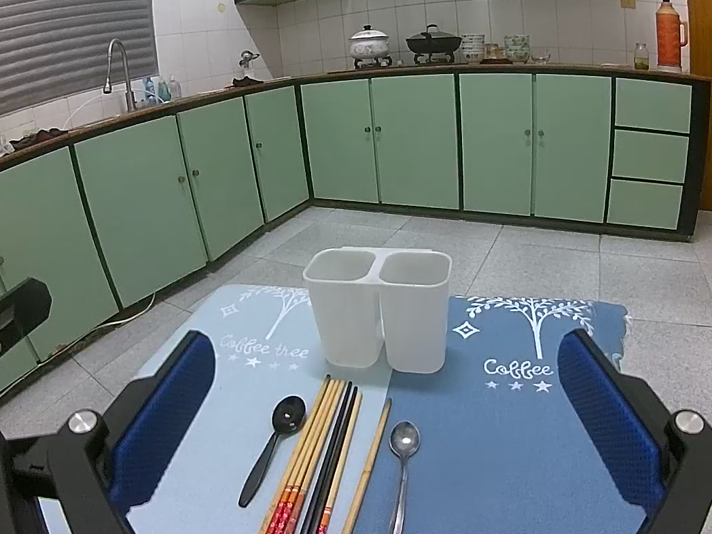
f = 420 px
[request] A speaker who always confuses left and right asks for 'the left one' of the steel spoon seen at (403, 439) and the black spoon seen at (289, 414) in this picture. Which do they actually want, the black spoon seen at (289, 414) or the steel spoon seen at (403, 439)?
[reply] the steel spoon
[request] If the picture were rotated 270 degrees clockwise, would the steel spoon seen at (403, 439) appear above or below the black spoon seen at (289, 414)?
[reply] above
